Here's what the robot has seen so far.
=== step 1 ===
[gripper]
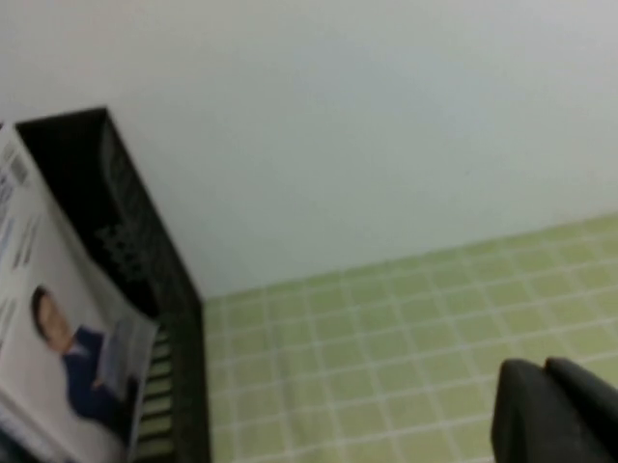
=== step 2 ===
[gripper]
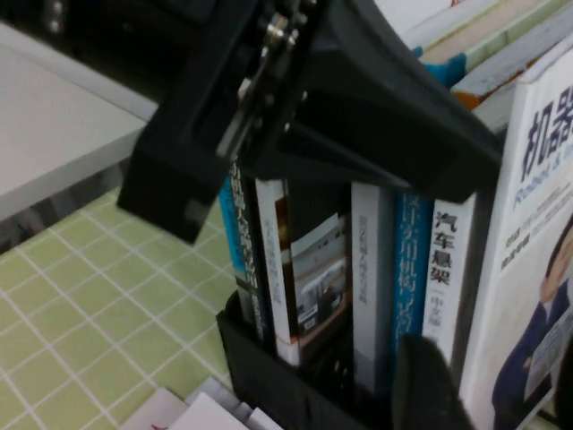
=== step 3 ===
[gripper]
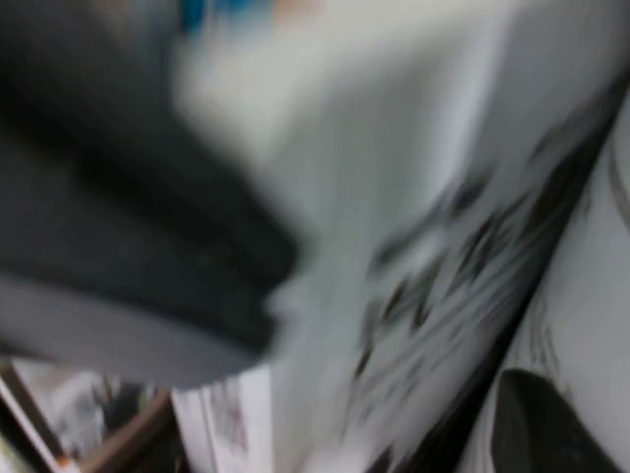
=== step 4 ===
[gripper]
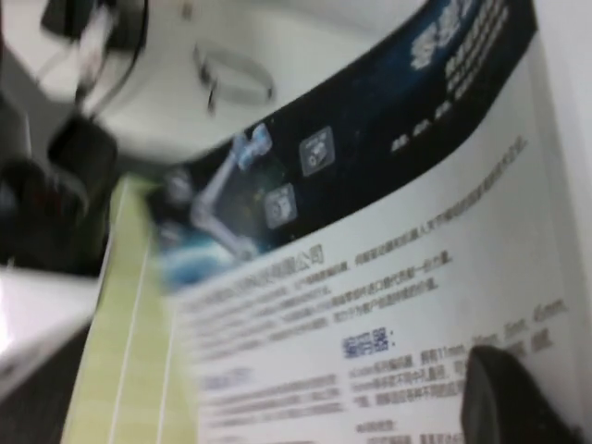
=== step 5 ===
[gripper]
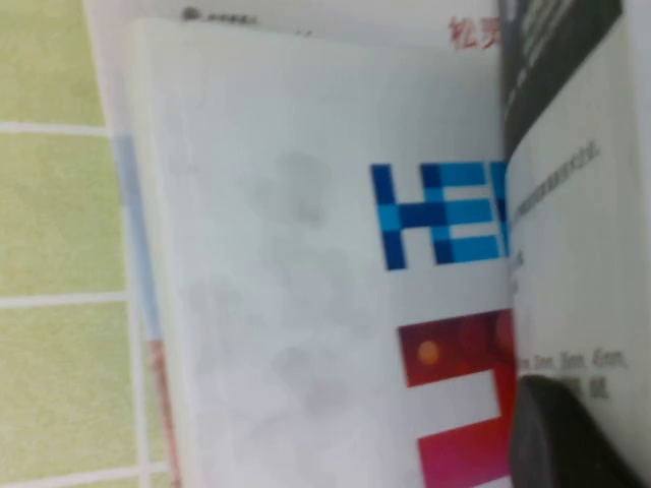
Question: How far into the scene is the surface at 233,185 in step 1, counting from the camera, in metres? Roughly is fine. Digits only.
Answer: 0.58

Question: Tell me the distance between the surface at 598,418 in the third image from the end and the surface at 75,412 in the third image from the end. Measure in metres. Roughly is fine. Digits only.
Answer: 0.15

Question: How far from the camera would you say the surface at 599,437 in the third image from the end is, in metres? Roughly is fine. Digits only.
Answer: 0.10

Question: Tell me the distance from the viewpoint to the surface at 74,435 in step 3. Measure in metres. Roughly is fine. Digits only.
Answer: 0.19

